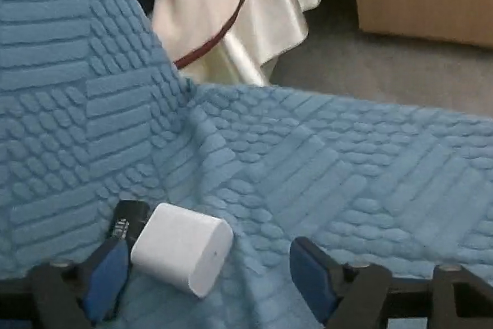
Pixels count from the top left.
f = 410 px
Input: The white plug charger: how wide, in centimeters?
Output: 5.2
